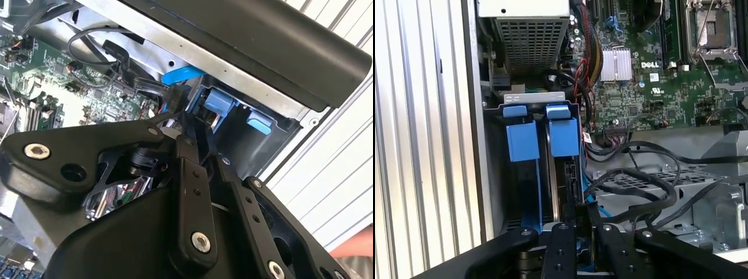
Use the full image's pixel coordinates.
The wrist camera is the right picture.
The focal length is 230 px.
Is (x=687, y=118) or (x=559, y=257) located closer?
(x=559, y=257)

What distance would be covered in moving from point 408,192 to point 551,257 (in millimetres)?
277

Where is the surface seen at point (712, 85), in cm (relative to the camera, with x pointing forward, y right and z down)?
(34.2, 22.6, -8.5)

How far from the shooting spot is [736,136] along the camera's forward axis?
10.26 inches

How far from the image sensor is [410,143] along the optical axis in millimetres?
286

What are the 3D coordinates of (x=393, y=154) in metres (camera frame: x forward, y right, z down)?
(0.282, -0.208, 0.015)

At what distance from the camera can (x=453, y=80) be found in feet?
0.978

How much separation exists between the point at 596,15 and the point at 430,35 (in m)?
0.220

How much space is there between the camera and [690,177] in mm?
274

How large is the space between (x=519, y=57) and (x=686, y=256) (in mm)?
212

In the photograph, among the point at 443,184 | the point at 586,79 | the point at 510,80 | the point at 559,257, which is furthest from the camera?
the point at 443,184

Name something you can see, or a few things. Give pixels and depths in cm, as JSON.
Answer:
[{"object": "disk", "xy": [563, 134], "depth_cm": 16.8}]

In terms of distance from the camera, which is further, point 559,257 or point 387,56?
point 387,56

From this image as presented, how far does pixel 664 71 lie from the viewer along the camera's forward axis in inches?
12.94

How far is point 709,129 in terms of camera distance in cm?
35.2

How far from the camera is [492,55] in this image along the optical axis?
0.595ft

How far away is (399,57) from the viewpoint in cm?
28.5

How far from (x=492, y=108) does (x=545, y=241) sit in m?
0.114
